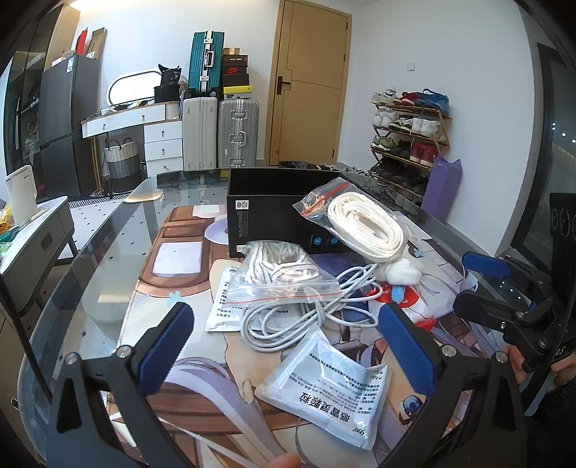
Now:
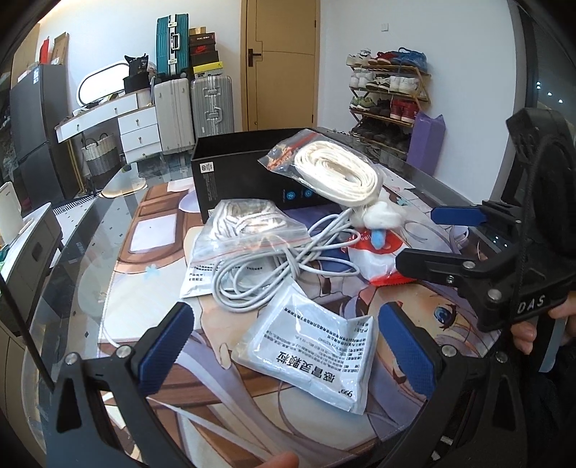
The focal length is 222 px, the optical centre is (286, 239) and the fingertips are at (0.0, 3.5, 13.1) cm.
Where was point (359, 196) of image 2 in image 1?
[386, 252]
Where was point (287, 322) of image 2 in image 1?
[311, 366]
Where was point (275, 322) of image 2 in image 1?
[299, 365]
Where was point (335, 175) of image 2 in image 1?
[365, 230]
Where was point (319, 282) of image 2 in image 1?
[339, 330]
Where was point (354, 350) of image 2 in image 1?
[368, 395]
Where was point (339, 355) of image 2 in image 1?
[354, 398]
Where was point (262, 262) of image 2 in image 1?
[289, 306]
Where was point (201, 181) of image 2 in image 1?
[234, 217]
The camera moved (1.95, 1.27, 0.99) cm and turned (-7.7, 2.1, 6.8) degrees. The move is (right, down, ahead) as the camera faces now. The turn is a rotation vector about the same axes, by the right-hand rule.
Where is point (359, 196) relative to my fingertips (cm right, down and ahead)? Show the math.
In image 1: (386, 252)
Lens distortion: too large to triangulate
Depth ≈ 17.2 cm
Right of the camera ≈ 5.9 cm
Down from the camera ≈ -3.5 cm
From the fingertips = (right, down, depth) - fingertips = (5.9, -3.5, 17.2) - (0.0, 3.5, 13.1) = (5.9, -7.0, 4.1) cm
Between the fingers? no
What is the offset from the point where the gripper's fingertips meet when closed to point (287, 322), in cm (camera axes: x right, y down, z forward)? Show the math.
In image 1: (311, 366)
Lens distortion: too large to triangulate
Depth ≈ 13.0 cm
Right of the camera ≈ 0.1 cm
Down from the camera ≈ 5.1 cm
From the fingertips = (right, down, depth) - fingertips = (0.1, 5.1, 13.0) - (0.0, 3.5, 13.1) = (0.1, 1.6, -0.1) cm
Between the fingers? maybe
